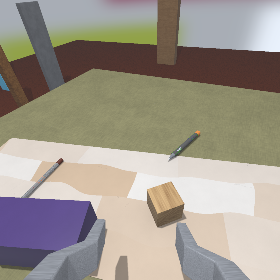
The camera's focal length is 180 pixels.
the cube located at [165, 204] z-depth (metres) = 0.224
camera-to-pencil located at [42, 179] distance (metres) = 0.304
depth to the block located at [41, 228] (metres) = 0.180
the spot at pixel [46, 56] z distance from camera (metres) = 1.867
